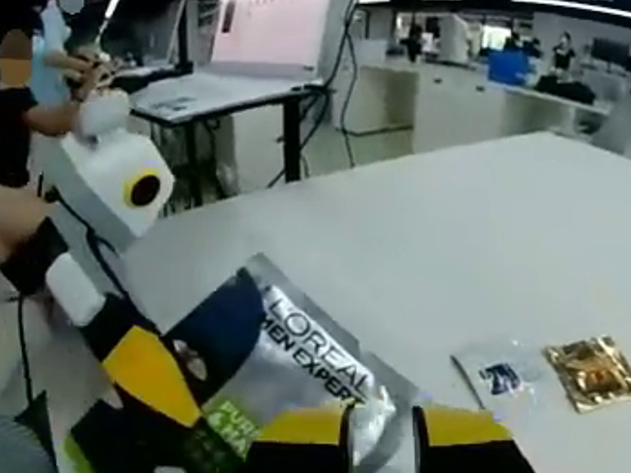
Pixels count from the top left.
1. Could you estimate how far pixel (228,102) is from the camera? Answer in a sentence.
The camera is separated from pixel (228,102) by 47.5 centimetres.
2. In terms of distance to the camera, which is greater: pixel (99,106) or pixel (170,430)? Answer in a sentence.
Measured from the camera, the farther of pixel (99,106) and pixel (170,430) is pixel (99,106).
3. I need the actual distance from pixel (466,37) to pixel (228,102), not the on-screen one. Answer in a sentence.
Between pixel (466,37) and pixel (228,102), the distance is 416.5 centimetres.
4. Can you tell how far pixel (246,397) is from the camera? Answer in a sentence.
Pixel (246,397) is at a depth of 16.1 centimetres.
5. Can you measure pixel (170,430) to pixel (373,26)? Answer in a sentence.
The vector from pixel (170,430) to pixel (373,26) has a length of 545.1 centimetres.
